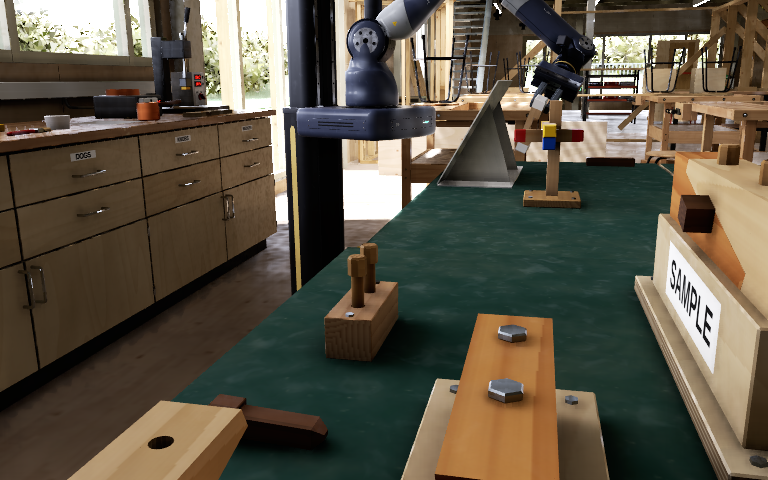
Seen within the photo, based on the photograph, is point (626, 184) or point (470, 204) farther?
point (626, 184)

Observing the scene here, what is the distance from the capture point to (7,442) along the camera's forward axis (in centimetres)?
199.0

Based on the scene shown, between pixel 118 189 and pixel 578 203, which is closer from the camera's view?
pixel 578 203

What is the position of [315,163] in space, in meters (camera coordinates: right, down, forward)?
(-0.197, -0.220, 1.894)

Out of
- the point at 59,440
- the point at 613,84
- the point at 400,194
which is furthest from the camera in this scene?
the point at 613,84

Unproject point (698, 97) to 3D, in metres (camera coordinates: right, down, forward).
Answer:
(3.287, -1.489, 6.899)

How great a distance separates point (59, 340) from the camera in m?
2.33

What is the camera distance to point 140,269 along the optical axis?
279.5 cm

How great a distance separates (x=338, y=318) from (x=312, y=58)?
1.38 m

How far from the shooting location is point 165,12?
4.33 meters

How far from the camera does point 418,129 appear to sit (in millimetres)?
1773

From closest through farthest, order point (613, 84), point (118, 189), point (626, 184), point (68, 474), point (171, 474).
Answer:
point (171, 474) < point (626, 184) < point (68, 474) < point (118, 189) < point (613, 84)

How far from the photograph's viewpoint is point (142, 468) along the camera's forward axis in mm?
314

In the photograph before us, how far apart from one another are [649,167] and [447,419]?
1.78 m

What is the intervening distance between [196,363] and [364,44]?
4.757ft

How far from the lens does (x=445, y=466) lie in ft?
0.91

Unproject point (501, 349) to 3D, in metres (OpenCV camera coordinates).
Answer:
(0.071, 0.066, 0.397)

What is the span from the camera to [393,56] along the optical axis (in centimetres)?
1096.6

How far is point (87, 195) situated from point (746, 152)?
3750 mm

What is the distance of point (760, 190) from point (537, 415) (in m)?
0.27

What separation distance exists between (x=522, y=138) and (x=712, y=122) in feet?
14.11

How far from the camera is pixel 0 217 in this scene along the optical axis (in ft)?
6.75

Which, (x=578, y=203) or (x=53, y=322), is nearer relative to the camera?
(x=578, y=203)
